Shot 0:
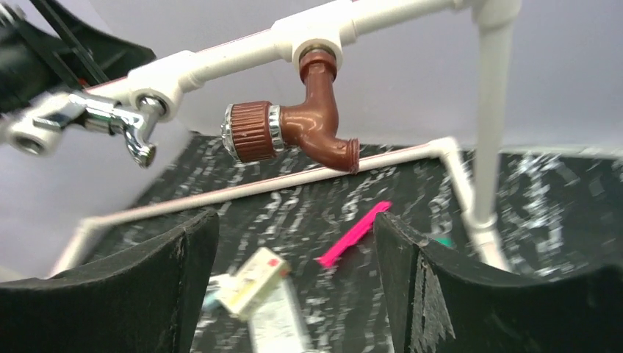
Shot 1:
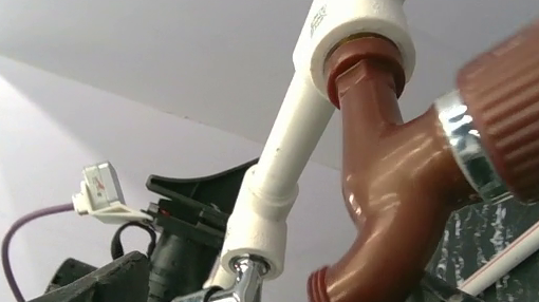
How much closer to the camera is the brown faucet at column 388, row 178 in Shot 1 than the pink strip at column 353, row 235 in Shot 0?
0.432 m

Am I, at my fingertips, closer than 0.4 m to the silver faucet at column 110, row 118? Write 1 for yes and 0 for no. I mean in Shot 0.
1

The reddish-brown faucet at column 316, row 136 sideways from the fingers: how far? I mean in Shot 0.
Right by 0.011 m

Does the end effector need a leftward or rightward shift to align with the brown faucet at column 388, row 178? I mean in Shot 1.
Right

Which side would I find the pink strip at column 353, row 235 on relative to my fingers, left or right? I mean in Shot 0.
Right

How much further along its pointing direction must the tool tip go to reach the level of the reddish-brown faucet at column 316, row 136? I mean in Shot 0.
About 0.054 m

